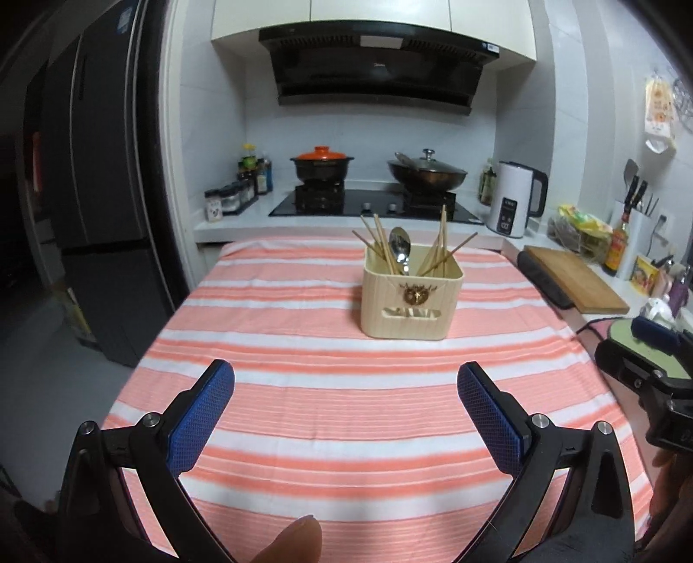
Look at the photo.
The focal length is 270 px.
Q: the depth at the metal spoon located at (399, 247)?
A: ~18.1 inches.
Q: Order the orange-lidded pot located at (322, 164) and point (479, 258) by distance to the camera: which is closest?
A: Point (479, 258).
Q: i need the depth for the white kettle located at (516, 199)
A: ~26.9 inches.
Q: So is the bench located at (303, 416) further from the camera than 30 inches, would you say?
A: Nope.
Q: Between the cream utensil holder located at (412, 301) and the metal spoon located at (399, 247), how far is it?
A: ~4.2 inches.
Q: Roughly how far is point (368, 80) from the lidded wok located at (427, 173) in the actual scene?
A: ~19.8 inches.
